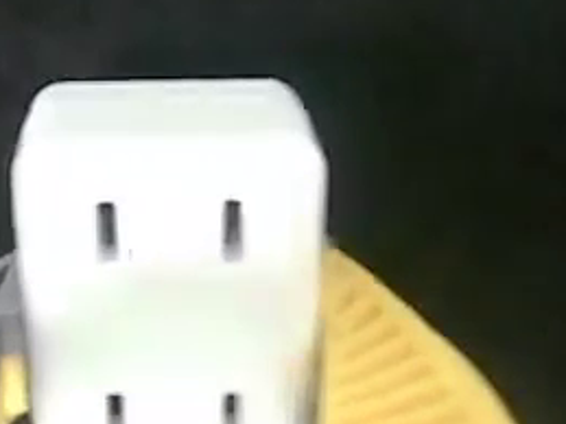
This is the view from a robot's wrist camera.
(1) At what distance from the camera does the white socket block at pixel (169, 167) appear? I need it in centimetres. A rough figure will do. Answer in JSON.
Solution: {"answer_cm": 9}
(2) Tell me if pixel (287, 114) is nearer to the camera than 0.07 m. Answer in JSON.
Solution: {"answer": false}
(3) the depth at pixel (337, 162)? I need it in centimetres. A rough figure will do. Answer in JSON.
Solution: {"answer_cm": 12}
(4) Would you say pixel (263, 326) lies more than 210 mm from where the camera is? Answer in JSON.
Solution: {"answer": false}
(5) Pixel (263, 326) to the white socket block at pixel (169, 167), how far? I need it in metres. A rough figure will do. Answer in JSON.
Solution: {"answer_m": 0.02}
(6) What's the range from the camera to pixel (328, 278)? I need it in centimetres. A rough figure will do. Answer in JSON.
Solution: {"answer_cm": 11}
